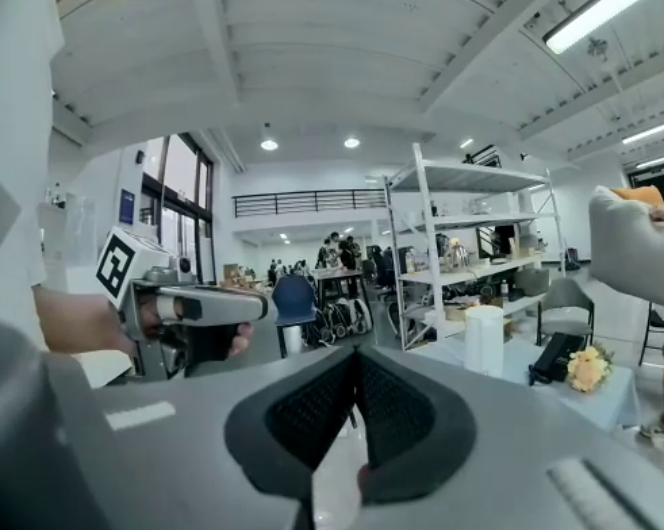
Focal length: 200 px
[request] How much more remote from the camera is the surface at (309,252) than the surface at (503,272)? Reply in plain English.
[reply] It's 626cm deeper.
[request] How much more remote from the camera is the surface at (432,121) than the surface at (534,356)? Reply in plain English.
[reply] It's 127cm deeper.
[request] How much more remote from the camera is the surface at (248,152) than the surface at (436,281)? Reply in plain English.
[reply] It's 522cm deeper.
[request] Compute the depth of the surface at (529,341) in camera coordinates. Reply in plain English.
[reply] It's about 144cm away.
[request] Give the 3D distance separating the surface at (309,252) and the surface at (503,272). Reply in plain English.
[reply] About 686cm, straight-line.
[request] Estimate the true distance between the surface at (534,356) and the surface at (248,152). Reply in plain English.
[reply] Somewhere around 827cm.
